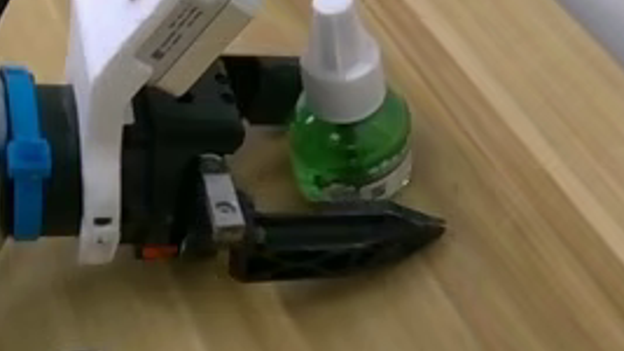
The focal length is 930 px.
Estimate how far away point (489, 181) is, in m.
0.340
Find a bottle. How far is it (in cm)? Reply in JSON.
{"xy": [354, 127], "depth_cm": 31.8}
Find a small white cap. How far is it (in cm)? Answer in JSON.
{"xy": [342, 59], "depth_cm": 30.0}
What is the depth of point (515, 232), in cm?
32.5
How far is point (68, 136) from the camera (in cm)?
27.3
